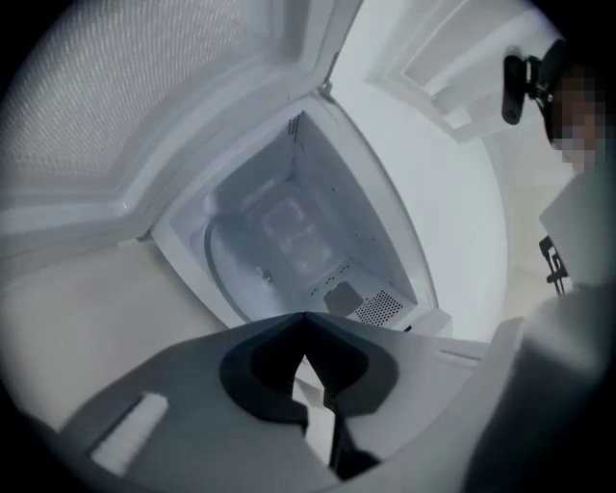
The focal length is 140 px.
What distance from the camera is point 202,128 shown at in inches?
2.70

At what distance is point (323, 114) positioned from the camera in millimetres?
111

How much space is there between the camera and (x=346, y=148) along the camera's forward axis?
12.0 cm

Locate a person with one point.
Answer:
(577, 251)

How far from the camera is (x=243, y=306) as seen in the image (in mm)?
161

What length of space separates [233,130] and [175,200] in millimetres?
86

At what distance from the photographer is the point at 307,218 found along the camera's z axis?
1.295 ft

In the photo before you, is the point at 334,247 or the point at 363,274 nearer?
the point at 363,274

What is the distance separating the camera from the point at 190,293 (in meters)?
0.144

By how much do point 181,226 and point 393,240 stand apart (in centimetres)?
23.4

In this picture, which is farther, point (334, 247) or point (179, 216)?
point (334, 247)

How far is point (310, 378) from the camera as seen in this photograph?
0.172 metres

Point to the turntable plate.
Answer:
(255, 266)

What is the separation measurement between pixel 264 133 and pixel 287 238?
29.9 cm

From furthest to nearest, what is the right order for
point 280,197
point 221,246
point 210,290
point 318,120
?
point 280,197
point 221,246
point 210,290
point 318,120

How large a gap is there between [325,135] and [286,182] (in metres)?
0.256

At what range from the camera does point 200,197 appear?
13.2 cm

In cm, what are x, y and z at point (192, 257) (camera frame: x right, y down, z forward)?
(-11.7, 1.4, 12.8)

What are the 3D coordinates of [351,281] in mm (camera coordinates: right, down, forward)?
(107, 87, 322)
